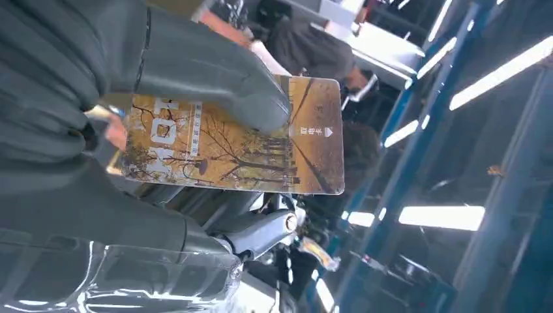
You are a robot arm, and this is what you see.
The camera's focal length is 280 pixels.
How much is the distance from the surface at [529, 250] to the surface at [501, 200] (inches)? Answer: 13.3 in
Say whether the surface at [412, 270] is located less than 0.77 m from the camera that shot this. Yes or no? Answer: No
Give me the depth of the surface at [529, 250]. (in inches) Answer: 67.5 in
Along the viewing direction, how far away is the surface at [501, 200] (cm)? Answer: 190.4 cm
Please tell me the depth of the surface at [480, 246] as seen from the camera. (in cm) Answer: 185.3 cm
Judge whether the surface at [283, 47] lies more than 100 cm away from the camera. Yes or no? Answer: Yes
